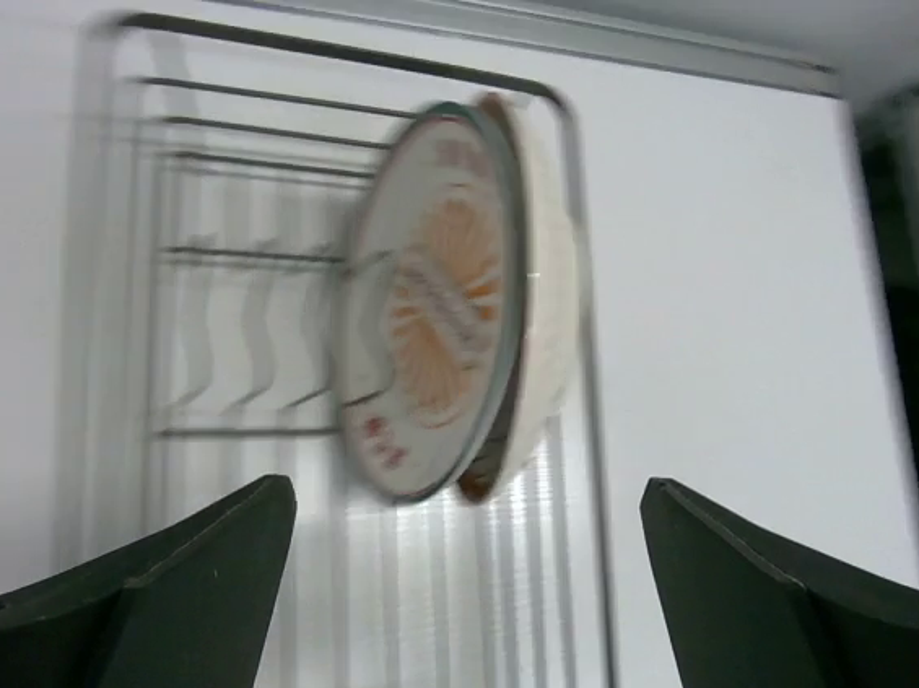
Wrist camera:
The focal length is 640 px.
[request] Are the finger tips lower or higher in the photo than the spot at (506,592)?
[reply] Higher.
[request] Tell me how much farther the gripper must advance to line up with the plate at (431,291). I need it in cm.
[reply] 18.1 cm.
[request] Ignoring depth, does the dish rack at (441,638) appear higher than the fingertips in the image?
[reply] No.
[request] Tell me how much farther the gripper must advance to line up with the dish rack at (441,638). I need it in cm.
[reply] 7.1 cm.
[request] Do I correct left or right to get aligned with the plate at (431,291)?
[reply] Left.
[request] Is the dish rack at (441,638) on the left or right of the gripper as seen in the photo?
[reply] Left.
